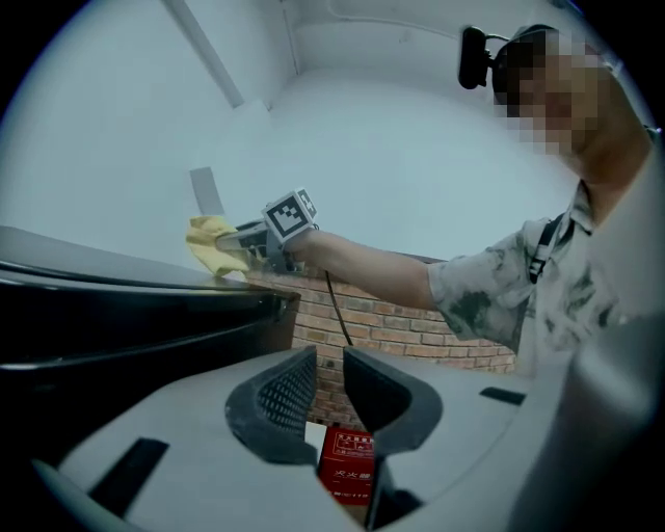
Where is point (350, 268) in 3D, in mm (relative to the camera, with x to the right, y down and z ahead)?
(34, 6, 283)

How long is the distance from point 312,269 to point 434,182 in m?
0.71

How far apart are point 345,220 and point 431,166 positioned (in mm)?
525

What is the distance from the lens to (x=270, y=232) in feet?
0.82

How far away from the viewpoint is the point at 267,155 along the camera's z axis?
73.4 centimetres

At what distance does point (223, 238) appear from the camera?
0.26 meters

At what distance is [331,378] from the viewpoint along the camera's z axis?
641 millimetres

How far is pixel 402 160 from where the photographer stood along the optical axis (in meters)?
0.64

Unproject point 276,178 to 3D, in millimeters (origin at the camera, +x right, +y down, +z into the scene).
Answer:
(-274, -436, 701)

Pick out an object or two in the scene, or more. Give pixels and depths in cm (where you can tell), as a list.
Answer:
- cloth (213,244): 26.9 cm
- black cable (337,310)
- red box (345,469)
- brick wall (395,323): 64.4 cm
- fridge (126,313)

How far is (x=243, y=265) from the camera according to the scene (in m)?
0.30

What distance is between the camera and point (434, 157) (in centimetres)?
62.2

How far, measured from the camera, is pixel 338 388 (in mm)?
632

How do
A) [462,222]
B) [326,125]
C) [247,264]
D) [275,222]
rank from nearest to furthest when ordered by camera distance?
[275,222]
[247,264]
[462,222]
[326,125]

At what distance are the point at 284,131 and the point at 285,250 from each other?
0.94 m

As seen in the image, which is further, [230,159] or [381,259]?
[230,159]

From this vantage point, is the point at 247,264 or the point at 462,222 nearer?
the point at 247,264

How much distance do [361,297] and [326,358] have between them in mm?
325
